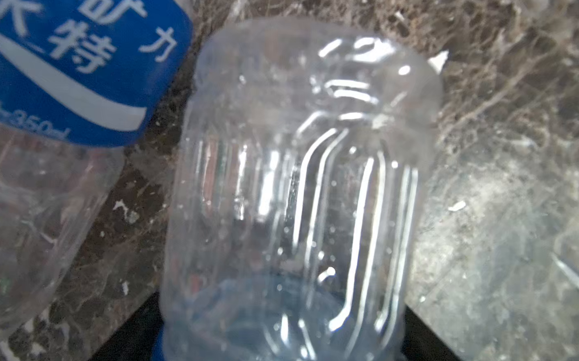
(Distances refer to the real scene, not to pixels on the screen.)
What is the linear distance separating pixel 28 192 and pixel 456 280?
14.1 centimetres

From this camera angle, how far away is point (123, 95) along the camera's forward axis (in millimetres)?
72

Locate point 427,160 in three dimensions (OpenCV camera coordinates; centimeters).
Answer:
(5.2, -0.8, 10.8)

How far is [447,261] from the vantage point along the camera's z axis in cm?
11.2

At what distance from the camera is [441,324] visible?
115mm

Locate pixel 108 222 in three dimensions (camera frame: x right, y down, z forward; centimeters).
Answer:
(-8.1, 1.7, 12.0)

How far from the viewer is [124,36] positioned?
0.06 meters

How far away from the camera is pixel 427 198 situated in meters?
0.11

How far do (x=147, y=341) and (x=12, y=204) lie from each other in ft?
0.16

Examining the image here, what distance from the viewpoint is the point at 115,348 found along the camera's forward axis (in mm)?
70

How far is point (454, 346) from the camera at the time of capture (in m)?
0.12

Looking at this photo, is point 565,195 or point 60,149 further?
point 565,195

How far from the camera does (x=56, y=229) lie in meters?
0.08

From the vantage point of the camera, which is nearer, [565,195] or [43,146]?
[43,146]

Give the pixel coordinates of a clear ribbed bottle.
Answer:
(293, 188)

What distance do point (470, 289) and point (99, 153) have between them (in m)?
0.14

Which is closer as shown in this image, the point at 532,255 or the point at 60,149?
the point at 60,149

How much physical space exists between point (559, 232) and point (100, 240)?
0.592 ft
